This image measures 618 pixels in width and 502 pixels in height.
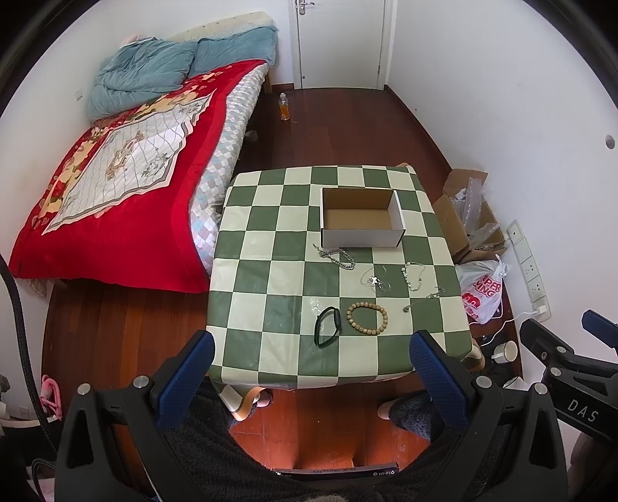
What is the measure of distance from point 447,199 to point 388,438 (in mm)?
1019

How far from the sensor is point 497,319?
0.808 meters

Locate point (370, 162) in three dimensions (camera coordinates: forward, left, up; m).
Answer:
(1.318, -0.367, 0.604)

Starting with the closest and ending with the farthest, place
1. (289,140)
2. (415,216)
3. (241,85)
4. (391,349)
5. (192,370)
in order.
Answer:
1. (192,370)
2. (391,349)
3. (415,216)
4. (241,85)
5. (289,140)

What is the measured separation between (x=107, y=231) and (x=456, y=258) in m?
1.323

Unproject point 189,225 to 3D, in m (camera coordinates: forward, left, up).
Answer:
(0.557, 0.315, 0.095)

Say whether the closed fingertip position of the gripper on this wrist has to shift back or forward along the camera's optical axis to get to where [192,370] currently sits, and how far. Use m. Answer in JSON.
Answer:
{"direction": "back", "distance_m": 0.048}

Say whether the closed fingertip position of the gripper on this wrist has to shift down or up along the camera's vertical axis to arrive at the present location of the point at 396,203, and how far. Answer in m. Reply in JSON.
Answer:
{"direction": "up", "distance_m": 0.170}

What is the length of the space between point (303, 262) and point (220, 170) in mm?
429

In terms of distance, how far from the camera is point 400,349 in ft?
1.367

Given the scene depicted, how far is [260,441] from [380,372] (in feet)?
1.977

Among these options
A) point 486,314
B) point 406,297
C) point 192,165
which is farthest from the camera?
point 486,314

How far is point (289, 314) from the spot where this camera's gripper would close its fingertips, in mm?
339

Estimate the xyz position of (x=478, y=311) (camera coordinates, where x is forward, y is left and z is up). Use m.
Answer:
(0.778, -0.688, -0.200)

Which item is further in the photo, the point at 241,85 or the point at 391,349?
the point at 241,85

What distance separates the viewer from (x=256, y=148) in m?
1.416

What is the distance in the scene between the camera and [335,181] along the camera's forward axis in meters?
0.628

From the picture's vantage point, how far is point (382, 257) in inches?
20.20

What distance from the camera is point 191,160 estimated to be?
0.640m

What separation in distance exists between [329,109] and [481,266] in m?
1.661

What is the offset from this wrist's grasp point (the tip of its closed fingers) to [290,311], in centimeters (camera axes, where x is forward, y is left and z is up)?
(33.2, 3.9, -6.3)

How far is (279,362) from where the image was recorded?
41.5 cm

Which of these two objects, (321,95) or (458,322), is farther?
(321,95)

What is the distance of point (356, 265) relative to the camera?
50.6 cm

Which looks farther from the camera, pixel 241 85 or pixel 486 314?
pixel 241 85

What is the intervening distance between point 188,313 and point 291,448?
2.241ft

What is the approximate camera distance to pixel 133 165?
2.298 feet
